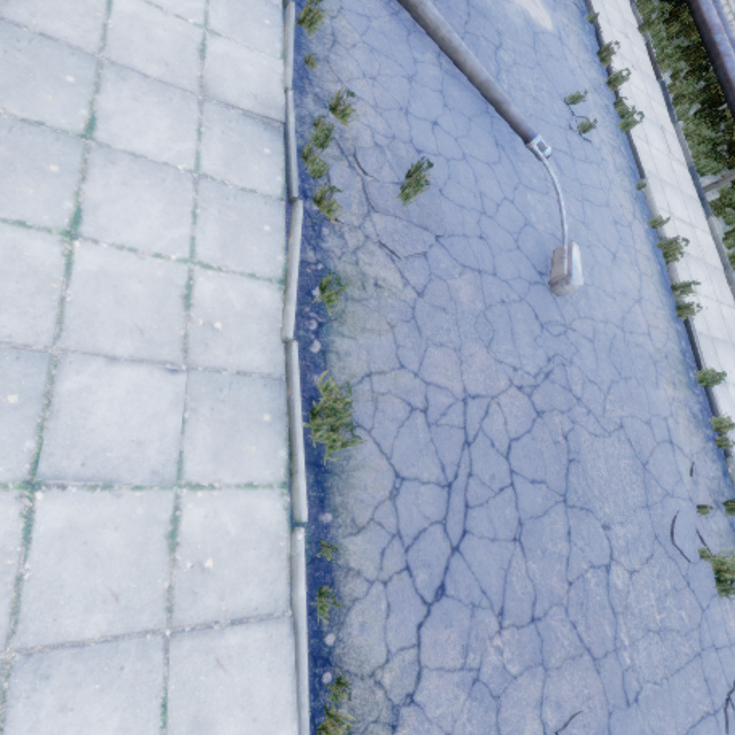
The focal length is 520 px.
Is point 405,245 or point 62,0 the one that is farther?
point 405,245

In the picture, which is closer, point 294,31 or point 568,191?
point 294,31

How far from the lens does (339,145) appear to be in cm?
625

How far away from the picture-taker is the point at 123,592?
3.69 metres

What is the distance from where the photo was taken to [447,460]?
5.91 metres

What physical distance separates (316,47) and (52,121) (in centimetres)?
377

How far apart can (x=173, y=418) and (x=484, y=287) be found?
4.66m

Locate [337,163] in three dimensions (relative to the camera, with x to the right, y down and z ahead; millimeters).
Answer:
(-373, -2480, 6046)

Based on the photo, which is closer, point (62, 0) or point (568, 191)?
point (62, 0)

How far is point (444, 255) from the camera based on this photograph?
687 cm

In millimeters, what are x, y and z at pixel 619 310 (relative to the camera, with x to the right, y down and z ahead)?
(4373, -1045, 9323)

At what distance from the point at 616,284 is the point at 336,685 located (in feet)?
26.5

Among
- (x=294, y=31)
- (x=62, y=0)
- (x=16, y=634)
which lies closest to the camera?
(x=16, y=634)

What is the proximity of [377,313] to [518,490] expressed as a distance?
2.73 m

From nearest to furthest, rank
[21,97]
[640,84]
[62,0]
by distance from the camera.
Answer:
[21,97] < [62,0] < [640,84]

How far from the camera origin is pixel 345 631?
15.3 feet

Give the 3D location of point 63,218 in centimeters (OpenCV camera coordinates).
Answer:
(-254, -125, 404)

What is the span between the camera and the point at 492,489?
6213mm

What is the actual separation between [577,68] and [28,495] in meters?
13.2

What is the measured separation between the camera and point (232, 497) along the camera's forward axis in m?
4.34

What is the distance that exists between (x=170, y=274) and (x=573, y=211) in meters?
7.60

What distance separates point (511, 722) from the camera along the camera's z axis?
5.49 m

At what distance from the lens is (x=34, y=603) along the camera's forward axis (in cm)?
337
